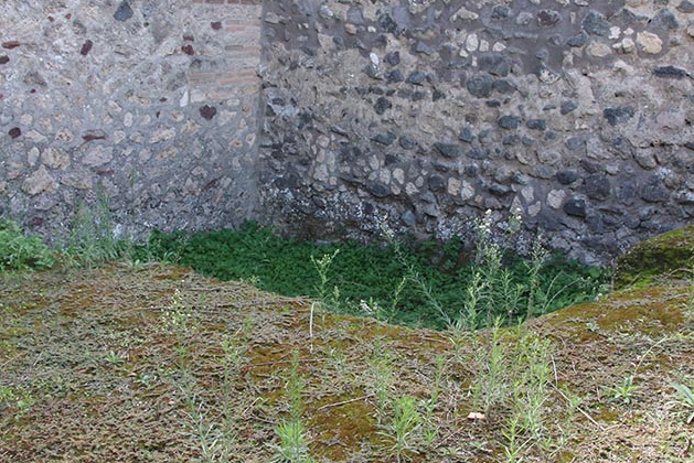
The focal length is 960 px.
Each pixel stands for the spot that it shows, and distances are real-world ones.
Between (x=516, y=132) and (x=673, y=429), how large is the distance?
3177 millimetres

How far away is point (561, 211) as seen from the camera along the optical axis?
5.76 m

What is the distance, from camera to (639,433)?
2.93 m

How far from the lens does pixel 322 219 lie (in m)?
7.07

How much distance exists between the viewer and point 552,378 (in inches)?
130

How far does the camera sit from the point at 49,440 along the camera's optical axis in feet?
10.3

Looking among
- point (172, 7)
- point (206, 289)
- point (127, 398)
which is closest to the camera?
point (127, 398)

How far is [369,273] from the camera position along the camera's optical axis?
624 cm

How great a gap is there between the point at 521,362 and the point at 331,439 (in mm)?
760

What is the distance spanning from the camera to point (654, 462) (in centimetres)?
277

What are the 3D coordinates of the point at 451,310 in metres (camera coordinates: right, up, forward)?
(0.59, -0.44, 5.45)

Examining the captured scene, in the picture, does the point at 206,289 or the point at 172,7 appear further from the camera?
the point at 172,7

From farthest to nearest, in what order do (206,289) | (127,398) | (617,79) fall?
(617,79) → (206,289) → (127,398)

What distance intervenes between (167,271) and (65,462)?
1.75 metres

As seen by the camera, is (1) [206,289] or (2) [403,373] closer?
(2) [403,373]

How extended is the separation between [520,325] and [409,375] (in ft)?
1.60

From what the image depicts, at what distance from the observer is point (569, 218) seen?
226 inches

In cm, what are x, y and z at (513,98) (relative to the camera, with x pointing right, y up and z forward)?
(103, 82, 584)

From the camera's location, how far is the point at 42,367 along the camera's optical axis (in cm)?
362

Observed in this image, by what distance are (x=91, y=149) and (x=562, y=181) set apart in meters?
3.06

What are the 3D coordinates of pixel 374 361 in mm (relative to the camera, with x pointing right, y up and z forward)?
(100, -462, 3463)

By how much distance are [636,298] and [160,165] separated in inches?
151

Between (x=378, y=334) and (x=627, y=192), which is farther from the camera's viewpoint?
(x=627, y=192)
